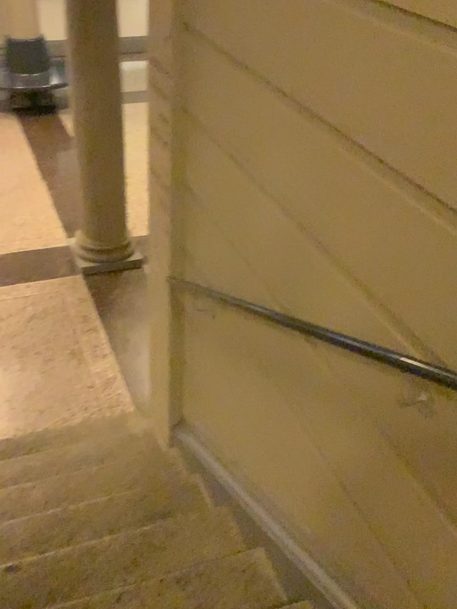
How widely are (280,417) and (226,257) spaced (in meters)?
0.57

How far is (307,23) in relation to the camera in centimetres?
167

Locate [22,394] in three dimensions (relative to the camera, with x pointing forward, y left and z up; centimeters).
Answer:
(461, 134, -59)

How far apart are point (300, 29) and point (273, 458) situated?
133 centimetres

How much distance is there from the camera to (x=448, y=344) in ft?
4.58

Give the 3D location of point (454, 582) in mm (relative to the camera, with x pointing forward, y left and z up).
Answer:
(1509, -470, -577)

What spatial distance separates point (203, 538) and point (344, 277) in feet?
4.88

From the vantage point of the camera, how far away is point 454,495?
145 cm

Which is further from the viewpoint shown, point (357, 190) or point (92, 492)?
point (92, 492)

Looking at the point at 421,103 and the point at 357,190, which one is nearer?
the point at 421,103

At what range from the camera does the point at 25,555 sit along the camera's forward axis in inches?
110

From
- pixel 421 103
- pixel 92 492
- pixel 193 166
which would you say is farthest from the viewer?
pixel 92 492

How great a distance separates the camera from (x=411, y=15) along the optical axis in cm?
132

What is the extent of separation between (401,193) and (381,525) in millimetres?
821

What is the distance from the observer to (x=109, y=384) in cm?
474

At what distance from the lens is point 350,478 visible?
186 cm

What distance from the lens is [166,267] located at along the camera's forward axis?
303 cm

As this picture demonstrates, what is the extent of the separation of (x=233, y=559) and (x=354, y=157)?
64.5 inches

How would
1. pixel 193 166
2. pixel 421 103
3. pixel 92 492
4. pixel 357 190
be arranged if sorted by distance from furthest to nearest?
pixel 92 492, pixel 193 166, pixel 357 190, pixel 421 103

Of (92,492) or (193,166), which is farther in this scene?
(92,492)

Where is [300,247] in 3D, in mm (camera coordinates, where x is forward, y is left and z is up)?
(1910, -192, 153)

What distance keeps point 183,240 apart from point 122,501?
123cm

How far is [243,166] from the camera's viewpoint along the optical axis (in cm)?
216
